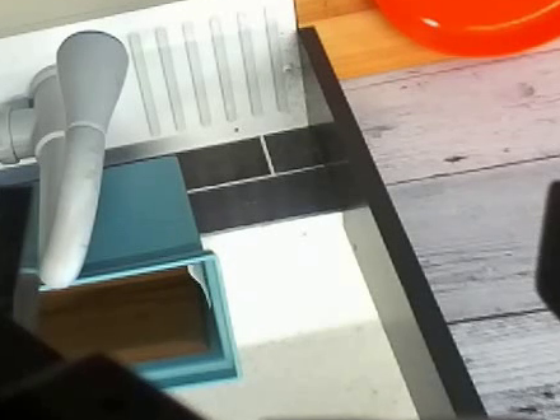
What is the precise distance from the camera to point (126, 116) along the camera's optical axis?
66.5cm

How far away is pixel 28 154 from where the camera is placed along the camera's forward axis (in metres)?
0.629

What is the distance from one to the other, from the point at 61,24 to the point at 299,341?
294 millimetres

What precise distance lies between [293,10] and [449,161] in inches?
5.73

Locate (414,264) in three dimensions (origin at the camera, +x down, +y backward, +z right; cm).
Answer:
(2.8, -51.7, 6.9)

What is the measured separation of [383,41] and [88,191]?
0.234m

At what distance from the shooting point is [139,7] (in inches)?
24.63

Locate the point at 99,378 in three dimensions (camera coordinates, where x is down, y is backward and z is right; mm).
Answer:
(17, -94, -18)

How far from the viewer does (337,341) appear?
28.40 inches

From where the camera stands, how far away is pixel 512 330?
1.803 feet

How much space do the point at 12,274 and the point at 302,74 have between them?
1.825ft

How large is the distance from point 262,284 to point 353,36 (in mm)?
189

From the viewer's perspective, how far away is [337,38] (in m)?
0.644

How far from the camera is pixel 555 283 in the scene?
0.170 metres

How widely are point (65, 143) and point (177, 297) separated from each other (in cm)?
15.8

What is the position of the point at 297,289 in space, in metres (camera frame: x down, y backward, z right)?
(0.057, -0.695, 0.011)

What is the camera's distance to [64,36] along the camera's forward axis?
63.1 centimetres

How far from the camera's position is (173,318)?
66.9 cm
